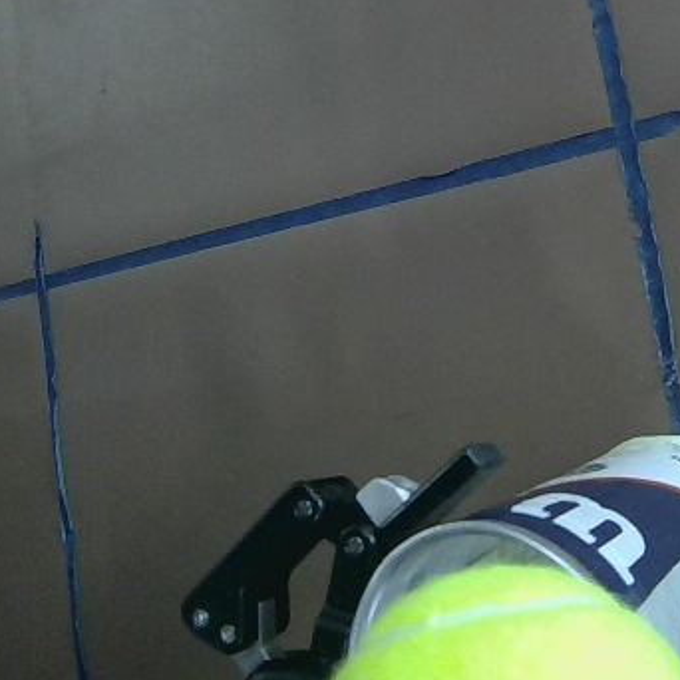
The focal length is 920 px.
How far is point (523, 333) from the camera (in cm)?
44.4
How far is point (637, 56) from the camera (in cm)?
42.3
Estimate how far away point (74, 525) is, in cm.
58.4
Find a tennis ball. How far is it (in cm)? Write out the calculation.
Location: (488, 637)
Edges: (364, 638), (661, 638)
Size in the image = 661 - 364 = 297 px
Physical size ≈ 5.0 cm
Distance = focal length · physical size / size in the image = 920 · 5.0 / 297 = 15.5 cm
